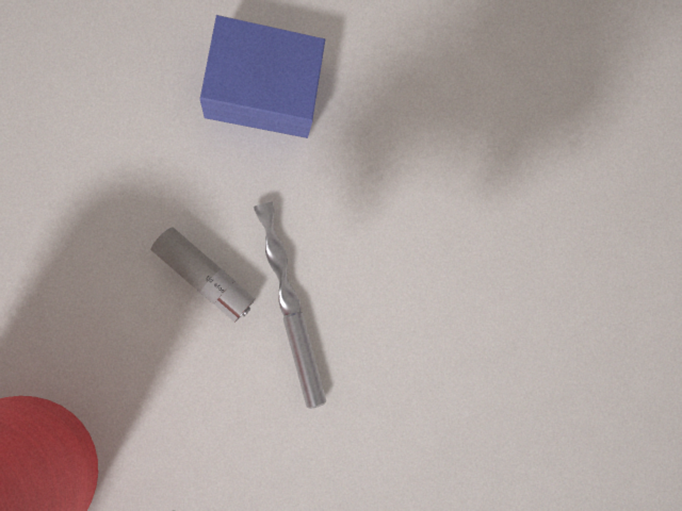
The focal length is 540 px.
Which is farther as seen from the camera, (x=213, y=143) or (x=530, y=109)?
(x=530, y=109)

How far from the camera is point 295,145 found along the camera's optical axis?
266mm

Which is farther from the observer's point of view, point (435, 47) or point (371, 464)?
point (435, 47)

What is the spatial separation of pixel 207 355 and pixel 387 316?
0.285 ft

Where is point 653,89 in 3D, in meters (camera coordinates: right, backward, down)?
(0.176, -0.303, -0.093)

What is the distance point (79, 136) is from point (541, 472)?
274 millimetres

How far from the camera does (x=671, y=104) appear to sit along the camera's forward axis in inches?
11.97

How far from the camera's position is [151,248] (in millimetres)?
239

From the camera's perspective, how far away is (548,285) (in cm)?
27.8

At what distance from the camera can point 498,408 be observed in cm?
26.5

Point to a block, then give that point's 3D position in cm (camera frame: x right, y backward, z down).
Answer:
(261,77), at (-3.6, -24.3, -8.1)

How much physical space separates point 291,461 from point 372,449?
38 mm

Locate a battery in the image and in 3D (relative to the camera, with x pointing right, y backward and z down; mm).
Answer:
(203,274), at (-61, -237, 8)

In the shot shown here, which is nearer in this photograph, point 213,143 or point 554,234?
point 213,143

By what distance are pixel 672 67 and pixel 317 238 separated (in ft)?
0.75

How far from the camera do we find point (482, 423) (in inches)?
10.34

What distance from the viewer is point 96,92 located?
25.4cm

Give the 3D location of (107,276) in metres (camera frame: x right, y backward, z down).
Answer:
(-0.106, -0.244, 0.009)

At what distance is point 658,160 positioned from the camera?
298 mm
